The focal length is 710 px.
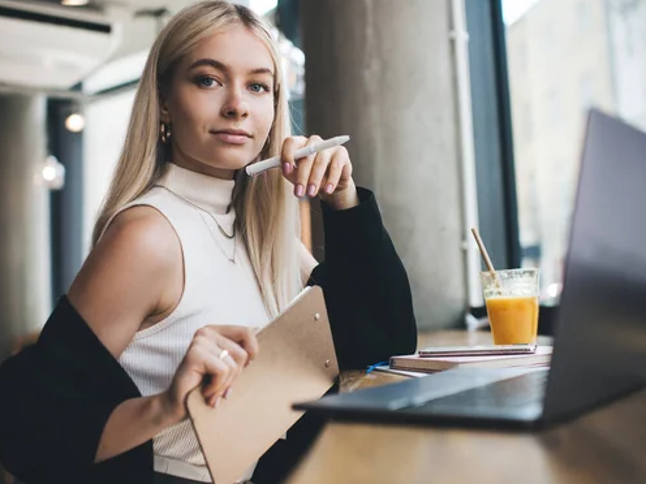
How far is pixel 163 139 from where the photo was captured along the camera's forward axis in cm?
136

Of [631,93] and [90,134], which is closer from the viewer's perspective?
[631,93]

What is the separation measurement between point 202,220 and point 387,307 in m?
0.41

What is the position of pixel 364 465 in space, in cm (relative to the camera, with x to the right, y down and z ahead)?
(4, 20, 63)

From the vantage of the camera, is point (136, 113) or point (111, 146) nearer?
point (136, 113)

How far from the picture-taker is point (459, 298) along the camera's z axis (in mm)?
2460

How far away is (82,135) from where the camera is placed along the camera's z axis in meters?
6.94

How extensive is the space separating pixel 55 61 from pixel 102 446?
15.3 feet

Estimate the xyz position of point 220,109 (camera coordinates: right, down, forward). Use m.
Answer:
(-0.18, -0.24, 1.27)

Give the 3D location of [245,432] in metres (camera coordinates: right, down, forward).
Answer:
(-0.09, 0.23, 0.86)

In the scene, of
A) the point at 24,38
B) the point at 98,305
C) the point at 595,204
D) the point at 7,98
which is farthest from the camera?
the point at 7,98

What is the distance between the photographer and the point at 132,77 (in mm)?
6202

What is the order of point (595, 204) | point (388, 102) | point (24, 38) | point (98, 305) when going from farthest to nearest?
point (24, 38)
point (388, 102)
point (98, 305)
point (595, 204)

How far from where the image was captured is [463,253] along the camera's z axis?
8.10 ft

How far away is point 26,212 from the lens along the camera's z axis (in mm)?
6208

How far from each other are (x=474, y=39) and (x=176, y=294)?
208 centimetres

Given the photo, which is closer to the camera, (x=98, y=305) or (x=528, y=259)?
(x=98, y=305)

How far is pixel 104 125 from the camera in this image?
22.5 feet

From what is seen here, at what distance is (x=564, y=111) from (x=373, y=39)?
30.3 inches

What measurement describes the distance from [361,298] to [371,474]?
81 centimetres

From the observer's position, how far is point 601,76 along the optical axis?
2.49m

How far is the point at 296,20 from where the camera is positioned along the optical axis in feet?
9.76

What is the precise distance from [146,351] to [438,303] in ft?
4.86
